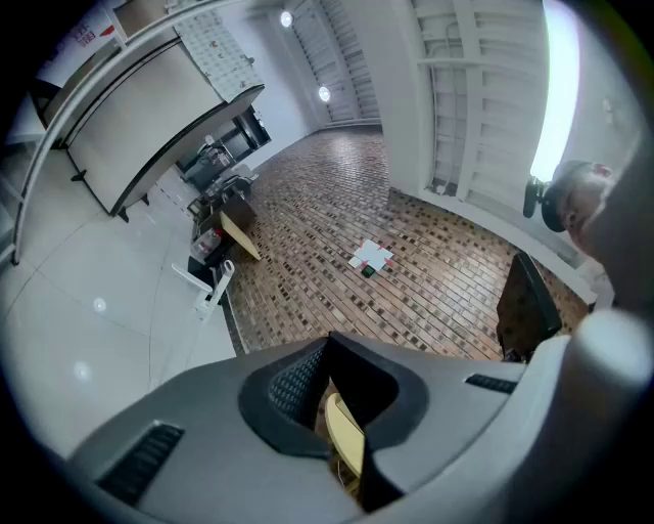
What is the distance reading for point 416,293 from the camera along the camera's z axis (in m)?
1.020

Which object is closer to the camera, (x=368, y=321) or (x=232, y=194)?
(x=368, y=321)

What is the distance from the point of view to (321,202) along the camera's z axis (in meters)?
2.056

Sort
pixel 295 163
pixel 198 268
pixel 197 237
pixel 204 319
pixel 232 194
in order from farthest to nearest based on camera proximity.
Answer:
pixel 295 163
pixel 232 194
pixel 197 237
pixel 198 268
pixel 204 319

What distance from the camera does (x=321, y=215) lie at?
6.174ft

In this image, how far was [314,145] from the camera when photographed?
4.053 m

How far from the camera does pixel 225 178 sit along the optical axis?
13.344 feet

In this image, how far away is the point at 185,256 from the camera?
152.8 centimetres

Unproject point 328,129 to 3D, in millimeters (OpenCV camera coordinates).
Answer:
(16, -5212, 5110)

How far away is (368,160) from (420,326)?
8.693 feet

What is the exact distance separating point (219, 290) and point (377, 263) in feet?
3.753

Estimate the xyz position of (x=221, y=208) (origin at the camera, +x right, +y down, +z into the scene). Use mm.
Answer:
(-1662, -798, 2059)

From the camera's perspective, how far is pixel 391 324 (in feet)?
3.175

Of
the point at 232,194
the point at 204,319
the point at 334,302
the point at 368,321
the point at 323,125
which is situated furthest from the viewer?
the point at 323,125

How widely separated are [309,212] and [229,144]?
5.010 metres

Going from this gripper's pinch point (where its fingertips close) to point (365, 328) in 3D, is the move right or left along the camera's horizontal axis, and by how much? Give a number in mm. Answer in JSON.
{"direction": "right", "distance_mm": 253}

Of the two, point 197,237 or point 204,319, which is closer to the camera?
point 204,319

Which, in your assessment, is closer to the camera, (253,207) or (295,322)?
(295,322)

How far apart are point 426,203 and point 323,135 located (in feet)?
16.674

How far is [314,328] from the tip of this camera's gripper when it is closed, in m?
1.140

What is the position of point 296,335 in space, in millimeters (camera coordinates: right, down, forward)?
(-249, 604, 1147)

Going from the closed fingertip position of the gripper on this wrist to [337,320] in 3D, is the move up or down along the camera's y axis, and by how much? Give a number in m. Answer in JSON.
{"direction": "down", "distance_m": 0.407}

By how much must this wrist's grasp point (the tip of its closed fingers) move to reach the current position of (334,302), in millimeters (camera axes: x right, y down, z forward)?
(44, 288, 1092)

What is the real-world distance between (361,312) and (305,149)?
4889 millimetres

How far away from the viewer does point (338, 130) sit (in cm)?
448.8

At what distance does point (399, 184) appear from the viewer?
163.8 centimetres

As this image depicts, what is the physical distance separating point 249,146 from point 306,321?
20.540 ft
